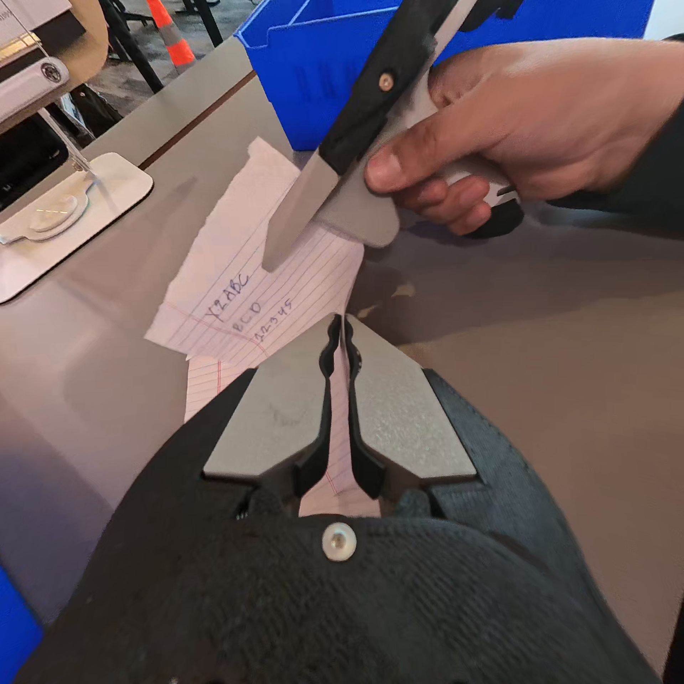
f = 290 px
i need the depth for the spot at 522,156
Give it in centimeters. Reply in plain English.
=> About 14.1 centimeters from the camera.
Estimate the distance between the camera and the spot at 471,119. Give it in centimeters. Reply in plain English.
=> Maybe 12.6 centimeters.
Of the spot at 62,114 and the spot at 58,253, which lies nearer to the camera? Reply in plain English.
=> The nearer one is the spot at 58,253.
